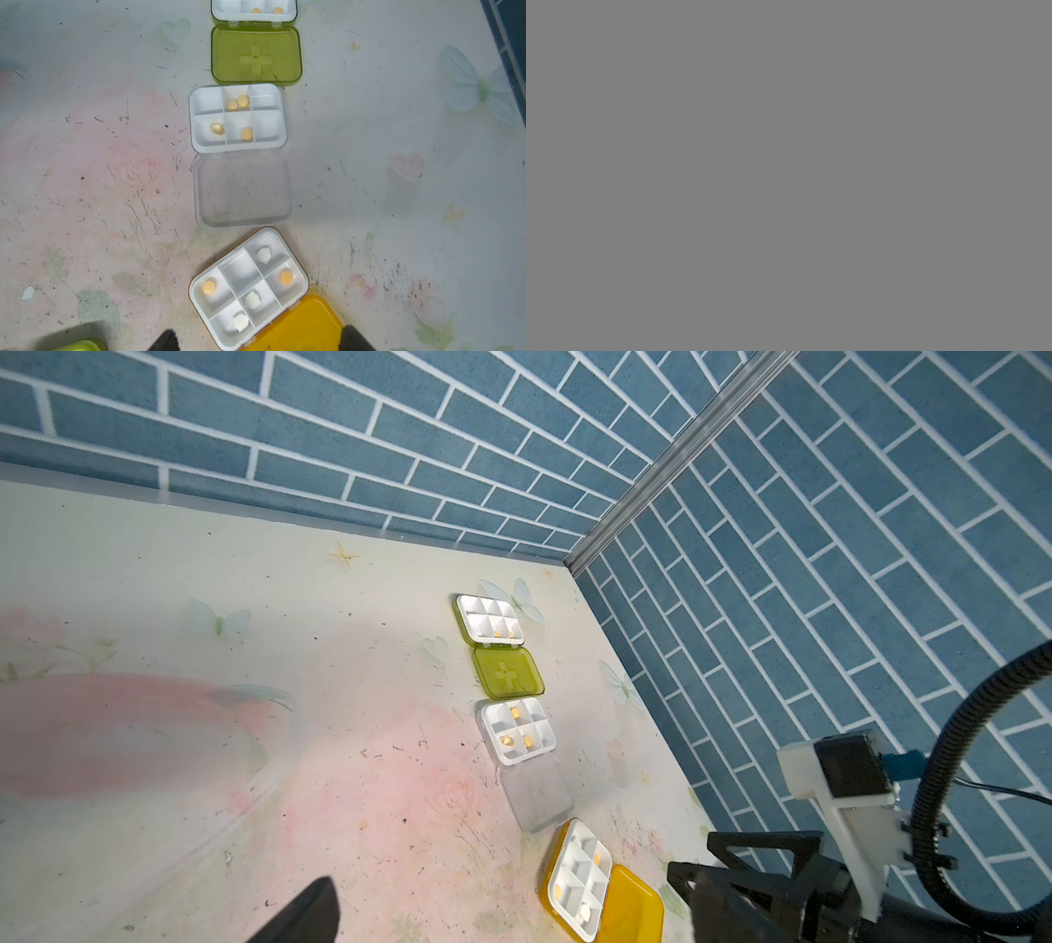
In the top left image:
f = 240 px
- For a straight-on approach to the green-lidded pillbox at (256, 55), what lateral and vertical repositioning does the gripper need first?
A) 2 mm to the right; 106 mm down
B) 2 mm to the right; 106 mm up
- B)
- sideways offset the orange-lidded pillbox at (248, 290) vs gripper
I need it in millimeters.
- 4 mm to the left
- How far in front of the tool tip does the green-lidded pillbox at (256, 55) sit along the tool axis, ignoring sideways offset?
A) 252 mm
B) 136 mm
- A)
